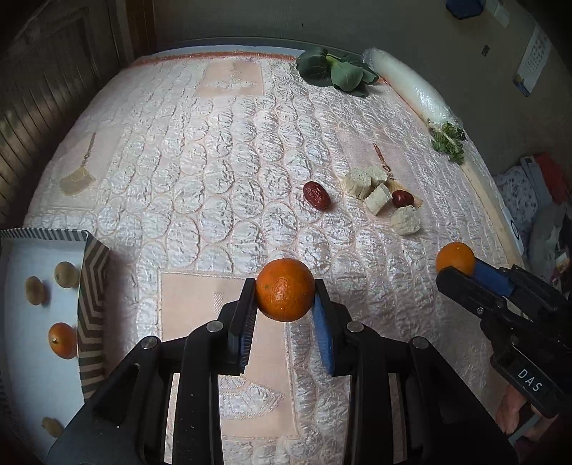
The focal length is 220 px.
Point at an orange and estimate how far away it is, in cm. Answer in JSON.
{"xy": [285, 283], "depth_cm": 10.5}
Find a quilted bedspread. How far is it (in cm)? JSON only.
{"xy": [191, 173], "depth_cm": 19.7}
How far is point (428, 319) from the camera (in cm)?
17.1
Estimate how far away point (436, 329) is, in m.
0.167
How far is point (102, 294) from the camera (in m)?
0.132
